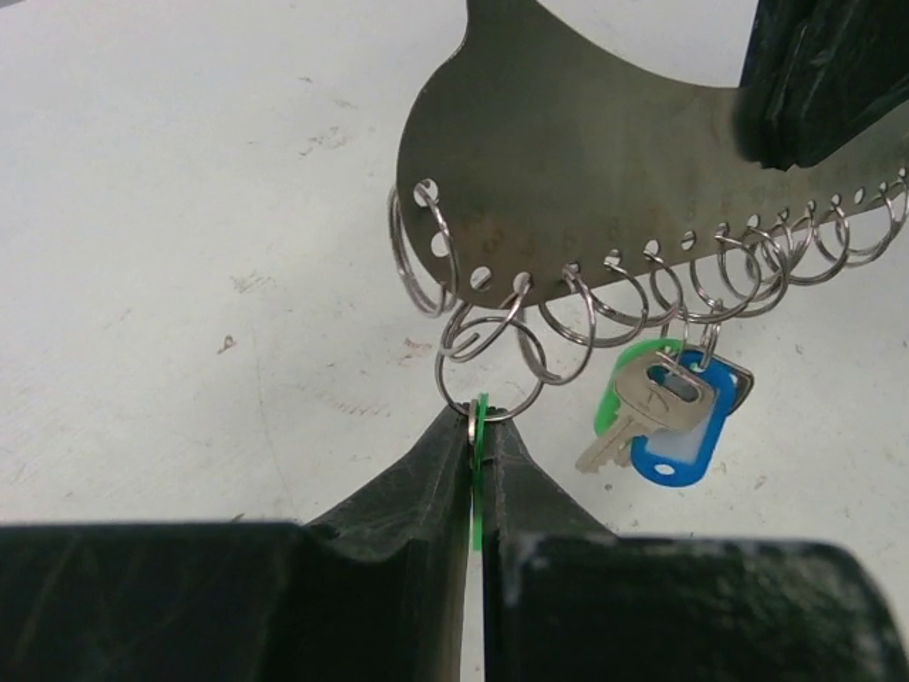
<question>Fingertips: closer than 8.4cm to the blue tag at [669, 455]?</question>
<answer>Yes</answer>
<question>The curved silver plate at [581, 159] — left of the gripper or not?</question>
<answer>No</answer>
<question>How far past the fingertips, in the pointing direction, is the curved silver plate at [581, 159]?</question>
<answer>1.0cm</answer>
